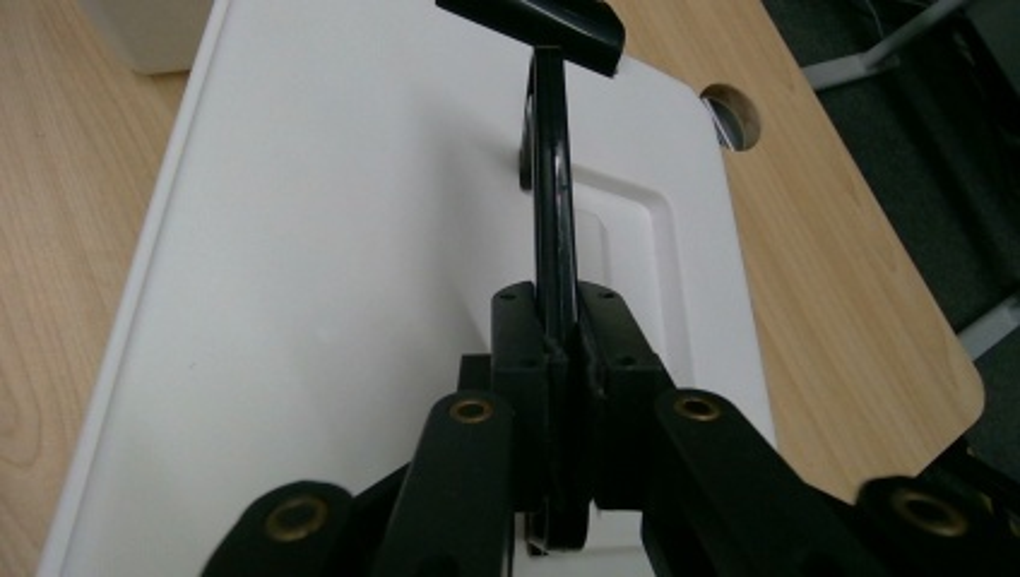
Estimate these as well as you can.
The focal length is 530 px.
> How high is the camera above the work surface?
The camera is at 24.7 centimetres.
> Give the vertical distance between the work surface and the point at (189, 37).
It's 3.0 centimetres up.
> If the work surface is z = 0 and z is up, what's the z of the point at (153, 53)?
Its height is 2.3 centimetres.
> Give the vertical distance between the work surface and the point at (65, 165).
It's 0.0 centimetres up.
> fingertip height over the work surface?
The drop is 14.4 centimetres.
